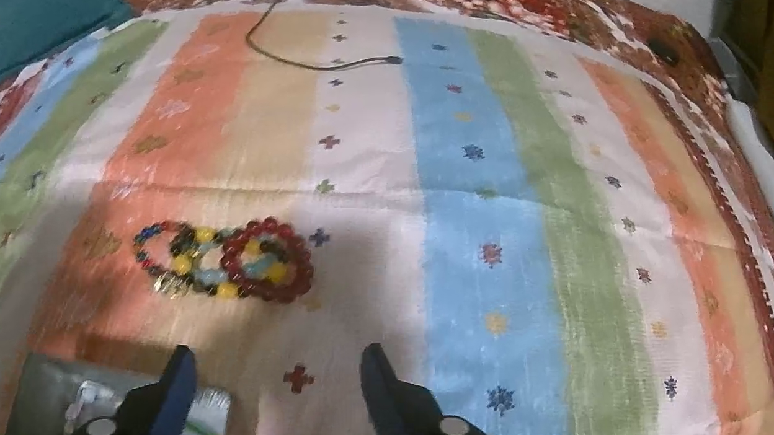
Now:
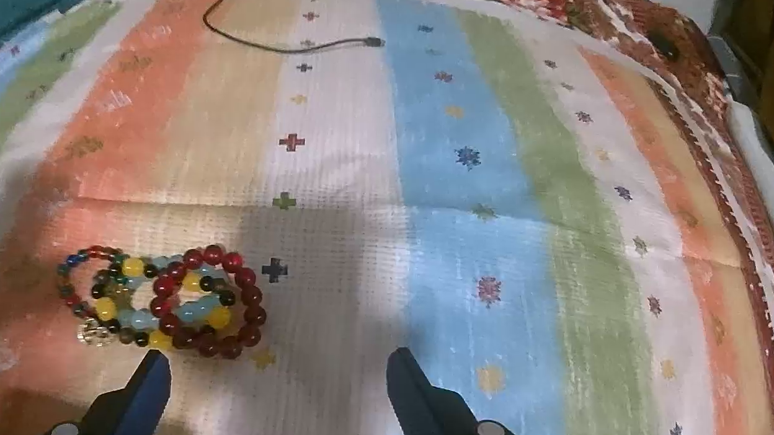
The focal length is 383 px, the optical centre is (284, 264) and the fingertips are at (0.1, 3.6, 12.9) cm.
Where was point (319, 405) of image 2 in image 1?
[357, 341]
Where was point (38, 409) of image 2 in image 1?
[113, 351]
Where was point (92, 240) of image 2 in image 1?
[163, 216]
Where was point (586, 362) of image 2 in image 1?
[579, 315]
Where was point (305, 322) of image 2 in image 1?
[345, 276]
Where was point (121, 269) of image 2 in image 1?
[193, 237]
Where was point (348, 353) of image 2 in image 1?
[379, 300]
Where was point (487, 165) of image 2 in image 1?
[490, 158]
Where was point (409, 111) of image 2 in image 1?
[425, 116]
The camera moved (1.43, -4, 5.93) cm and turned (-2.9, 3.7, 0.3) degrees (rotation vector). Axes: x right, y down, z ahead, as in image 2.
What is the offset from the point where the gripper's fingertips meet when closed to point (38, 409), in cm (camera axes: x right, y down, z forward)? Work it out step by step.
Match in image 1: (113, 351)
Lens distortion: too large to triangulate
Estimated depth ≈ 19.6 cm
Right of the camera ≈ -15.8 cm
Down from the camera ≈ 9.4 cm
Offset = (right, down, depth) - fingertips = (-15.8, 9.4, 19.6) - (0.1, 3.6, 12.9) = (-15.9, 5.8, 6.7) cm
Between the fingers? no
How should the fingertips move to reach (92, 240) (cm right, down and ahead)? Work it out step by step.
Match in image 1: (163, 216)
Lens distortion: noticeable, but triangulation still works here
With the camera's turn undone = (163, 216) rotated by (2.9, -3.7, -0.3) degrees = (134, 196)
Shift in y = 196 - 240 = -44 px
Pixels from centre = 196 - 264 = -68 px
Depth = (focal length × move down - pixels from centre × move ahead) / shift = (383 × (-4) - (-68) × 5.93) / (-44) = (-1532 - (-403.24)) / (-44) = -1128.76 / (-44) = 25.7 cm
Right of the camera ≈ -14.2 cm
Down from the camera ≈ -1.8 cm
Offset = (right, down, depth) - fingertips = (-14.2, -1.8, 25.7) - (0.1, 3.6, 12.9) = (-14.3, -5.4, 12.8) cm
Between the fingers? no
